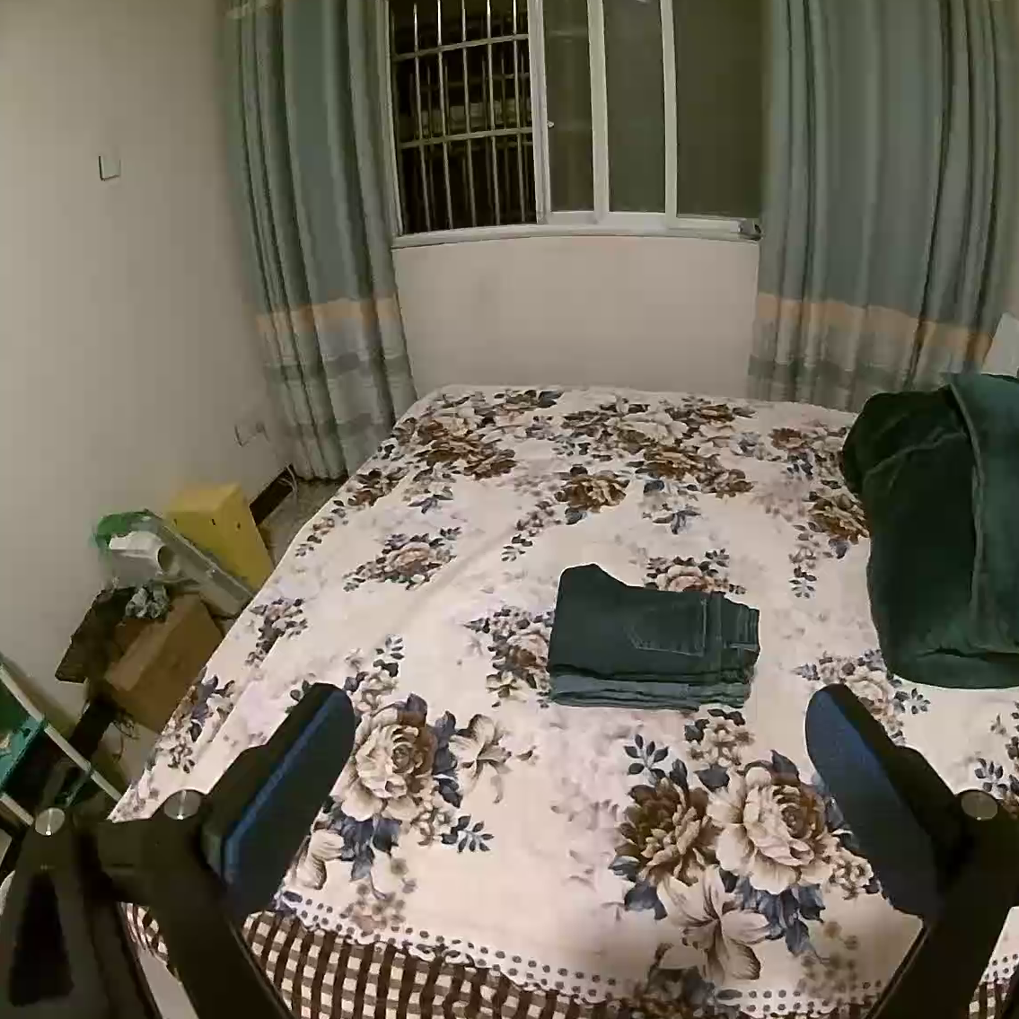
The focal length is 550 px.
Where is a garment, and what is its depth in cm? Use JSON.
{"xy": [624, 646], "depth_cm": 83.1}
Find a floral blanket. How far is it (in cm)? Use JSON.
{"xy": [529, 886], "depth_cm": 59.0}
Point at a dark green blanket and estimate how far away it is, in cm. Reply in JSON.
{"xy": [1008, 569], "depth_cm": 73.0}
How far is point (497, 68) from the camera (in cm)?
153.0
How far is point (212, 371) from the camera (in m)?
1.79
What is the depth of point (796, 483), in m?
1.29
